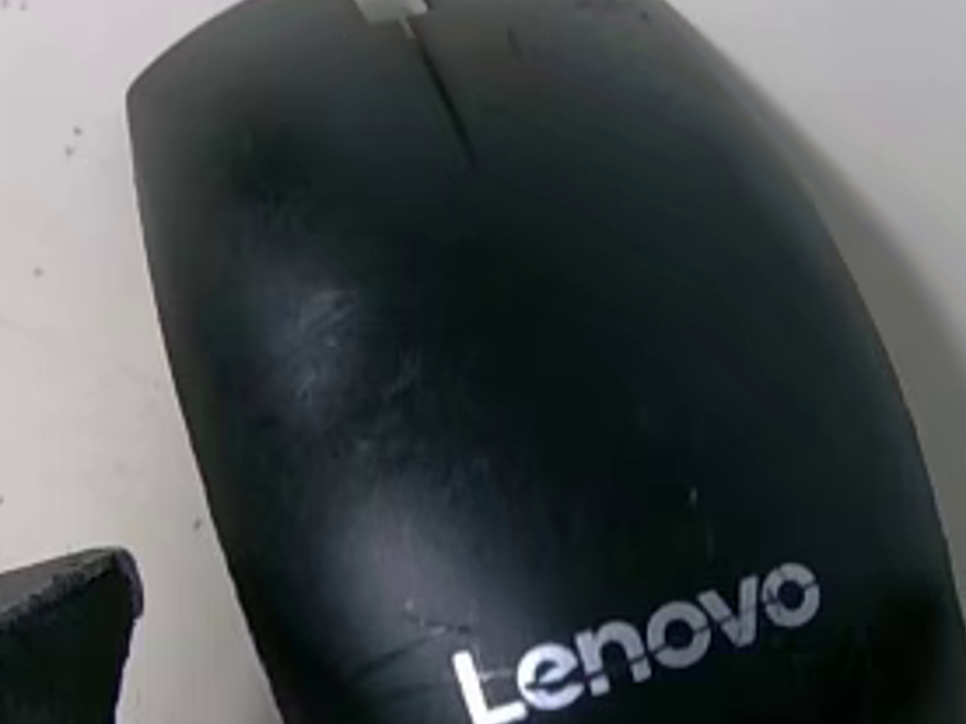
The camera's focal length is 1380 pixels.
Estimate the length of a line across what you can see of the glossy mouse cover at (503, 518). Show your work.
Real size ≈ 5.5 cm
Edges: (246, 604), (897, 387)
Size in pixels = sqrt((897 - 246)^2 + (604 - 387)^2) = 686 px
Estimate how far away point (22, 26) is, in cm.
16.2
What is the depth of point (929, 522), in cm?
10.6
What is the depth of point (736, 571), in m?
0.10
